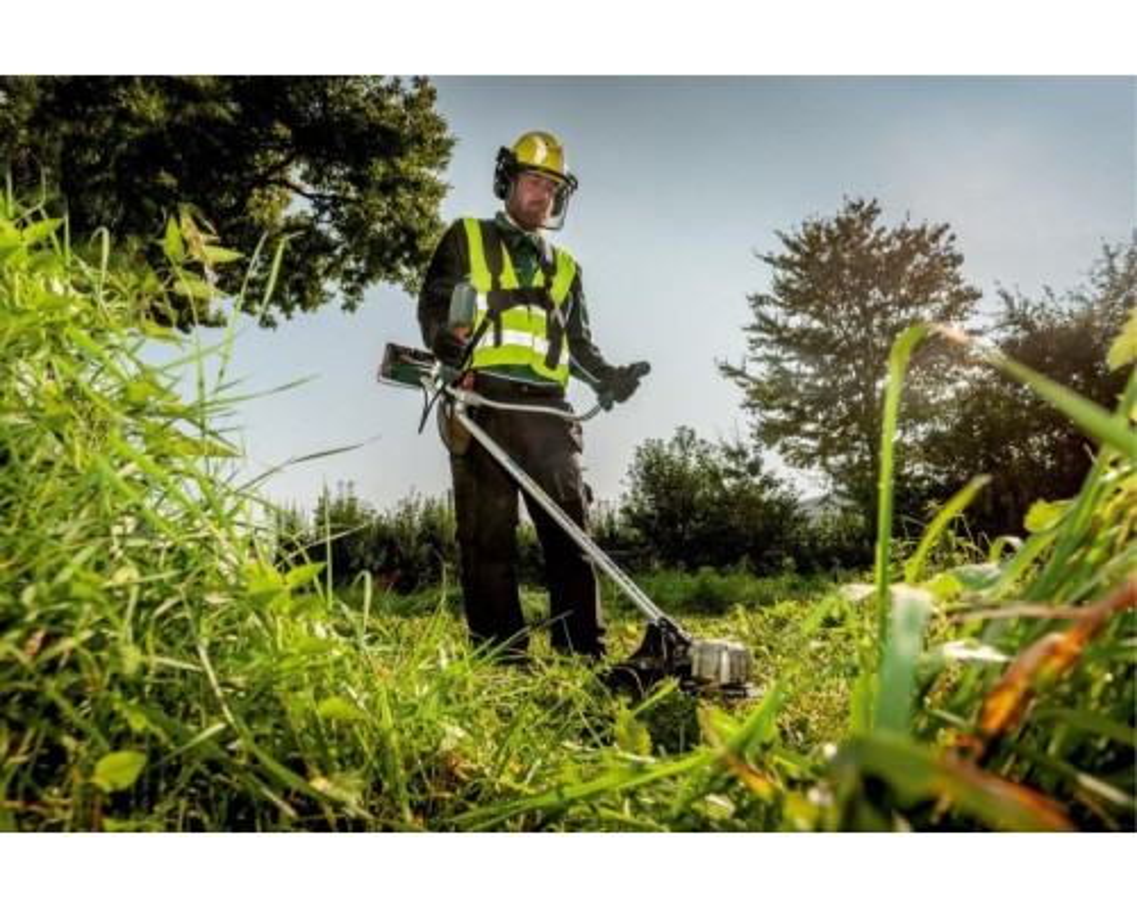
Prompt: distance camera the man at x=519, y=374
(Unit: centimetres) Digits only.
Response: 405.2

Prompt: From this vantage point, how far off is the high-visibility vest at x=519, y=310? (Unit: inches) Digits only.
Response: 160.2

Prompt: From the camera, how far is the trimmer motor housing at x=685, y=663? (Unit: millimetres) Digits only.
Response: 3155

